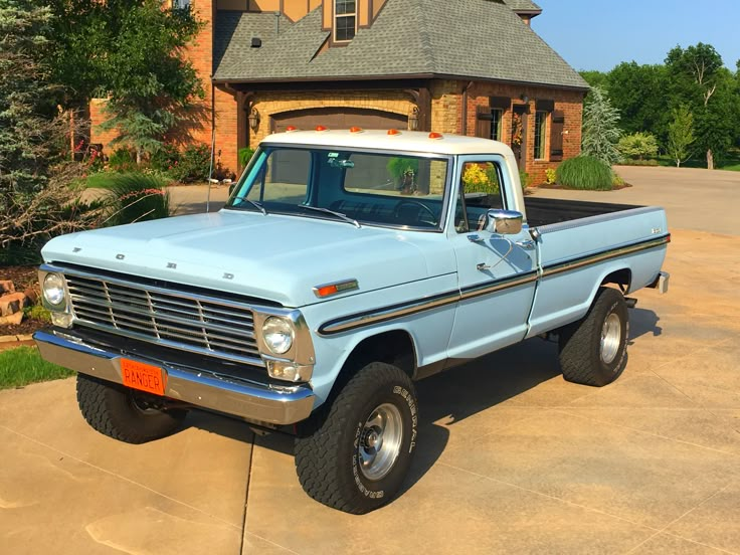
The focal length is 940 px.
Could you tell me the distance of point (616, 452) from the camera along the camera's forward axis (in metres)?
5.93

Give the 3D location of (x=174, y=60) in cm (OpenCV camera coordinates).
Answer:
(-555, -615, 2656)

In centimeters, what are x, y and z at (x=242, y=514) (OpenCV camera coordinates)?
(-67, 125, 493)

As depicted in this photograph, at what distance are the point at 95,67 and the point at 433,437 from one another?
22.3 feet

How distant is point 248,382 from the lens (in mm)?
4605

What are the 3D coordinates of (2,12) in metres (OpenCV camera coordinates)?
(-3.77, -2.72, 9.60)

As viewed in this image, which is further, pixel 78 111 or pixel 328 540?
pixel 78 111

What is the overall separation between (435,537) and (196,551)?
118 cm

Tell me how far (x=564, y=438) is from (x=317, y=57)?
70.6 ft

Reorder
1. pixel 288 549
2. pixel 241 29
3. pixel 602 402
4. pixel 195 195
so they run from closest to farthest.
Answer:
pixel 288 549, pixel 602 402, pixel 195 195, pixel 241 29

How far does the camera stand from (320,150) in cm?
627

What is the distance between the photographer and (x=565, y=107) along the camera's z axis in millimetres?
29391

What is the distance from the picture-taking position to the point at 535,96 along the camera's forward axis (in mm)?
27672

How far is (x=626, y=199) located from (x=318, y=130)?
64.6ft

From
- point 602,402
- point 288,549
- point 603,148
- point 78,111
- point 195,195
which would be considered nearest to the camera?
point 288,549

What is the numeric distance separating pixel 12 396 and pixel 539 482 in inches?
151

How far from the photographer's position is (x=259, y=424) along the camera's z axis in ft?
16.4

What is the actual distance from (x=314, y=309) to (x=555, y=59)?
2641 centimetres

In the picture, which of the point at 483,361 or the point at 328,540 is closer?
the point at 328,540

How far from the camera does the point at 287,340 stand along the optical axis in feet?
14.8

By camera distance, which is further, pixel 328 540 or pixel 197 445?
pixel 197 445

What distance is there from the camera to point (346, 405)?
186 inches

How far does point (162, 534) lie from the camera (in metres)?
4.68
